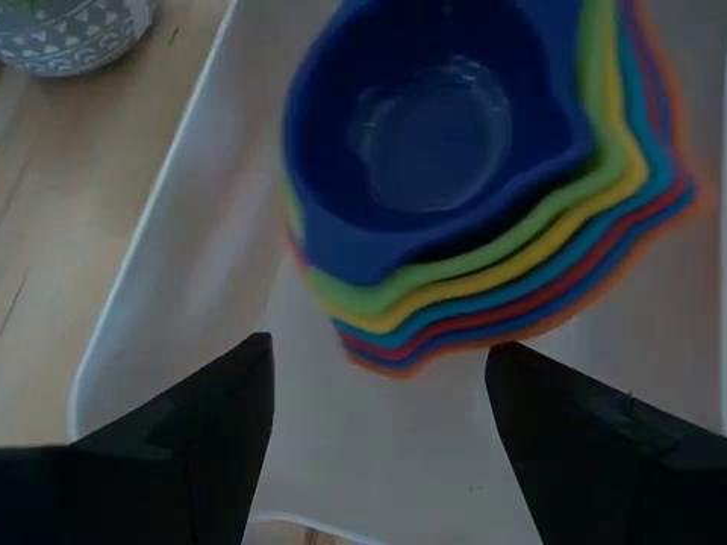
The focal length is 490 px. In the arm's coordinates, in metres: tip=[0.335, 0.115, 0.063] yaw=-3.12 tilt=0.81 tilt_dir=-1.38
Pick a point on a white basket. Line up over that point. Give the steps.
White basket: pixel (390, 471)
Going straight down, the gripper lands at: (408, 411)
Gap right in the image: about -0.007 m
Gap up in the image: about -0.019 m
Image right, in the arm's axes = (cos(yaw), sin(yaw)) = (cos(-3.12), sin(-3.12)) = (-1.000, -0.022)
Image up, in the arm's axes = (-sin(yaw), cos(yaw)) = (0.022, -1.000)
Move = gap right * image right + gap up * image up = -0.007 * (-1.000, -0.022) + (-0.019) * (0.022, -1.000) = (0.007, 0.019) m
New position = tip + move = (0.335, 0.115) + (0.007, 0.019) = (0.342, 0.134) m
Distance to move = sqrt(0.007^2 + 0.019^2) = 0.02025 m
Lined up already (within 0.02 m)? 0.02025 >= 0.02, so no
